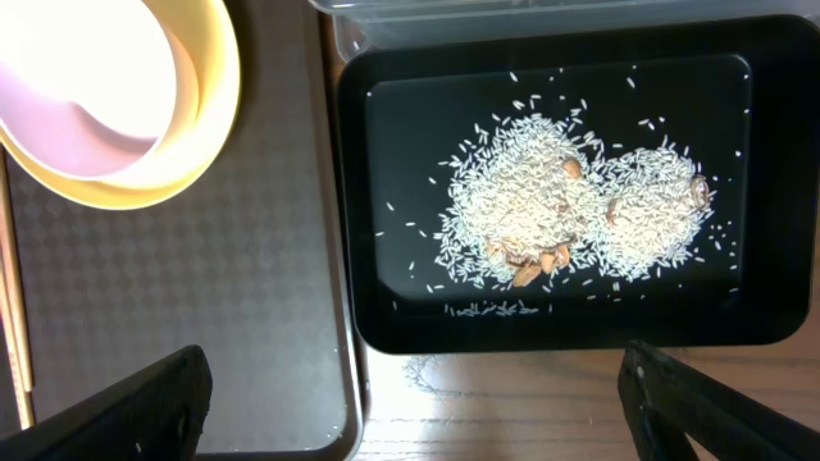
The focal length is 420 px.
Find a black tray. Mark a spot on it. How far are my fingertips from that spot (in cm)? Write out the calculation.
Where the fingertips would meet: pixel (405, 381), depth ≈ 9.5 cm
Black tray: pixel (724, 68), depth ≈ 26.2 cm
Ahead = object depth - fingertip depth = 26.2 - 9.5 = 16.7 cm
Right of the fingertips ≈ 20.3 cm
Down from the fingertips ≈ -13.7 cm
Distance = sqrt(ahead^2 + right^2 + down^2) = sqrt(16.7^2 + 20.3^2 + (-13.7)^2) = 29.6 cm
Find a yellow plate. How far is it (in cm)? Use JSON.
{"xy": [195, 18], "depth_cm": 27.5}
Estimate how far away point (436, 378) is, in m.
0.31
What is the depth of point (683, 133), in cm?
27.0
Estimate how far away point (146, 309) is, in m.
0.32
